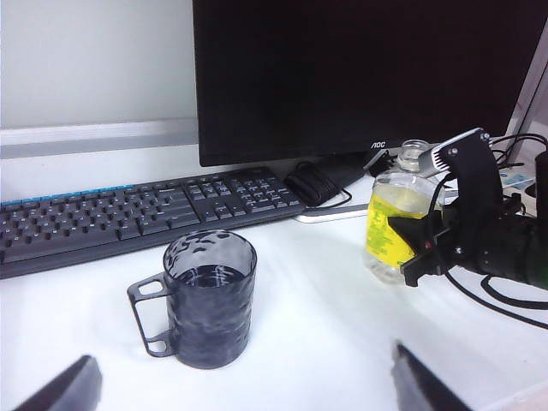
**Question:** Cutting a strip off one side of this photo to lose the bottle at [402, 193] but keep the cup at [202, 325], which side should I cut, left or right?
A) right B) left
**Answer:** A

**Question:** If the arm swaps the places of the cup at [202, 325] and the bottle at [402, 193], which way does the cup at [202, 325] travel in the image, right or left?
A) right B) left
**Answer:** A

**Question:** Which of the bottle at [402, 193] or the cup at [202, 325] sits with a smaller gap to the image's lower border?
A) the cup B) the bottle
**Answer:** A

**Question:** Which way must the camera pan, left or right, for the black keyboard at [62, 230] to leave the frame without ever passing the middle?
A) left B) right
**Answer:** B

